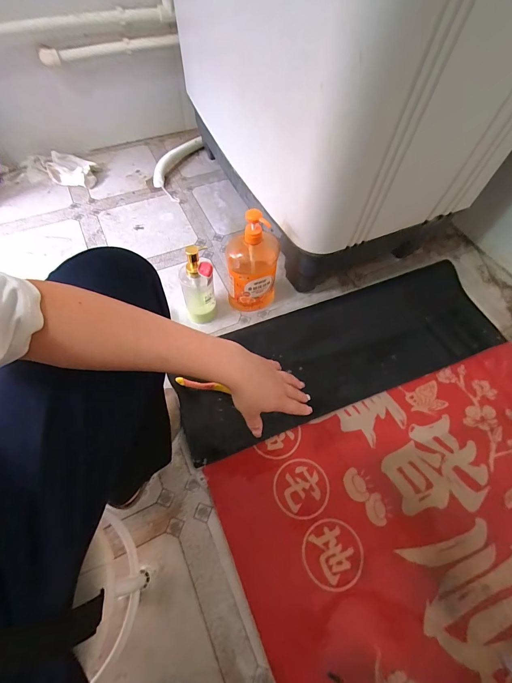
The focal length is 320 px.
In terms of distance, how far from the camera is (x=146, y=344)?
309mm

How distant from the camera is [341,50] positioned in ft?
1.89

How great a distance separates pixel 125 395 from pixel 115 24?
41.18 inches

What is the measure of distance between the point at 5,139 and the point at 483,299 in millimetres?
1524

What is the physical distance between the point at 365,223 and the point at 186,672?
32.78 inches

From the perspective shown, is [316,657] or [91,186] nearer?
[316,657]

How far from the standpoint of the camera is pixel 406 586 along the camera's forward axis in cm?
55.6

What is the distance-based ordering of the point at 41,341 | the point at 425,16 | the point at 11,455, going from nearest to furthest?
the point at 41,341
the point at 11,455
the point at 425,16

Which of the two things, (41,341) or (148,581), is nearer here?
(41,341)

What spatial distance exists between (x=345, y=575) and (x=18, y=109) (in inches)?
58.78

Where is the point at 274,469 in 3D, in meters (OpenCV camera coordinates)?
(0.038, 0.257, 0.641)

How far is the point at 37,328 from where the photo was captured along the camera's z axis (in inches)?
10.82

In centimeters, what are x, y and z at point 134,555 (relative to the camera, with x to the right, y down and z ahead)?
(-20.0, 35.2, 52.8)

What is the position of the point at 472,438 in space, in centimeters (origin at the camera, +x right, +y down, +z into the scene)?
(46.5, 20.7, 68.7)

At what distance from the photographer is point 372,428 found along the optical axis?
68.3cm

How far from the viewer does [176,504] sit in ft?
1.98

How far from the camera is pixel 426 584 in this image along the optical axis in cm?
55.9

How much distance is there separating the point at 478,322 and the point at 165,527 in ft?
2.93

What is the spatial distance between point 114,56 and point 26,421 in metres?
1.08

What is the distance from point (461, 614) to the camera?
1.766ft

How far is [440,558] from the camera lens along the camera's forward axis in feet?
1.90

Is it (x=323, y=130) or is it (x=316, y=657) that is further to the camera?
(x=323, y=130)

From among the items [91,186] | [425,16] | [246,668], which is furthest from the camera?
[91,186]
